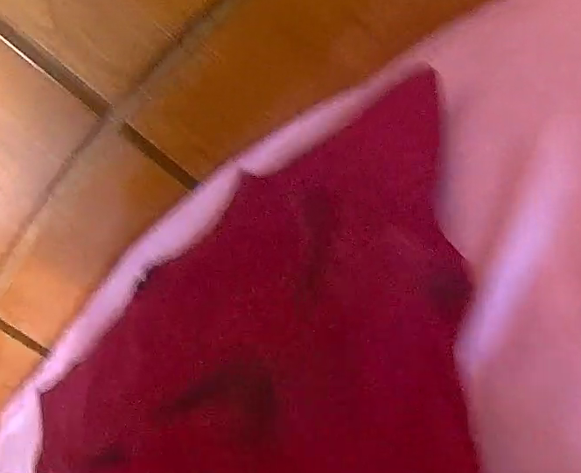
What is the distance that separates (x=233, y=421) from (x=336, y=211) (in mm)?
121

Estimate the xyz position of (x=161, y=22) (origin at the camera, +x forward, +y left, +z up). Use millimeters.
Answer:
(468, 126, 201)

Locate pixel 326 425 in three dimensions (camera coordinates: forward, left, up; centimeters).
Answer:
(20.8, -1.4, -7.6)

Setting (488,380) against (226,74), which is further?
(226,74)

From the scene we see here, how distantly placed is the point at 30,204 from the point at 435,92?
1.585ft

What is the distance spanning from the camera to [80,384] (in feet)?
1.373

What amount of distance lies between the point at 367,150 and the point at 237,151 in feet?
0.869

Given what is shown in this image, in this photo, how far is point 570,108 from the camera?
9.19 inches

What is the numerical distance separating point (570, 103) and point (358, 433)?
186 millimetres

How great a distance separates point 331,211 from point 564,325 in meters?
0.151

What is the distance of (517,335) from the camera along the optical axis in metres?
0.177

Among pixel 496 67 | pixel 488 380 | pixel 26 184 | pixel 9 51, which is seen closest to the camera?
pixel 488 380

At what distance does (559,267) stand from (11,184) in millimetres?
585

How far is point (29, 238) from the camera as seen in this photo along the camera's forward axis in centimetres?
62.0

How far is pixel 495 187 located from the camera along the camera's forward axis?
0.776 feet

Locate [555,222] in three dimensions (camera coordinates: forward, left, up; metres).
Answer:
(0.197, -0.104, 0.008)

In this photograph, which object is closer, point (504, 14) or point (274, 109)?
point (504, 14)

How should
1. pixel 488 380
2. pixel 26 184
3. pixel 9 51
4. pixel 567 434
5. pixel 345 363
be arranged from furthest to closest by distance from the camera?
pixel 26 184
pixel 9 51
pixel 345 363
pixel 488 380
pixel 567 434

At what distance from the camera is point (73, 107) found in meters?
0.519

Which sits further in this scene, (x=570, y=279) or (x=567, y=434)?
(x=570, y=279)

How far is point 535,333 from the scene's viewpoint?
172 mm

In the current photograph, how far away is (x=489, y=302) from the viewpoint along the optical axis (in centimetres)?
19.7

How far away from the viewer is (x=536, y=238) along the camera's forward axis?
0.654 ft
